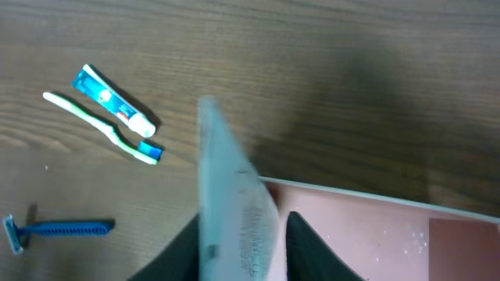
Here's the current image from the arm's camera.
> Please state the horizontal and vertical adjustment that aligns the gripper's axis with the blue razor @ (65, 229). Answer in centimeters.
19.8 cm to the left; 13.0 cm down
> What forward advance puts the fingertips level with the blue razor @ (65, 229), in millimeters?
133 mm
